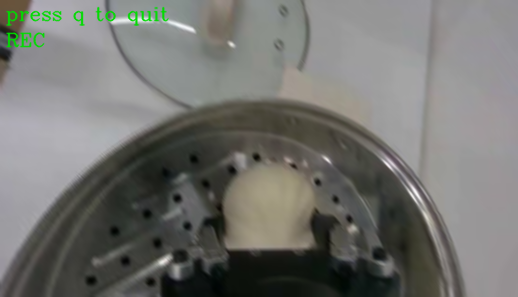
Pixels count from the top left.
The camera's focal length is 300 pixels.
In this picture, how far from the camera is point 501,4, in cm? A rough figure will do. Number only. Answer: 46
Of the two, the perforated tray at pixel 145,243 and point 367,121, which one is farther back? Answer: point 367,121
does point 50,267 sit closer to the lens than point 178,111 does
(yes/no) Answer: yes
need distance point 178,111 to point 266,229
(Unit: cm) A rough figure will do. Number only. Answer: 24
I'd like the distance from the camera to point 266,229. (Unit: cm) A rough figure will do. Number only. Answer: 21
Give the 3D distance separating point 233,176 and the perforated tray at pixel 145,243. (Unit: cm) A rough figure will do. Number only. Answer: 9
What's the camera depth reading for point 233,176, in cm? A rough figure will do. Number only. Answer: 25
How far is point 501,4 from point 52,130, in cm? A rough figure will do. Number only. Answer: 65
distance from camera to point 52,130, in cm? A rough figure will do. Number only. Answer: 35
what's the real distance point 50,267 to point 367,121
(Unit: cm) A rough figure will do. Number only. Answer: 44
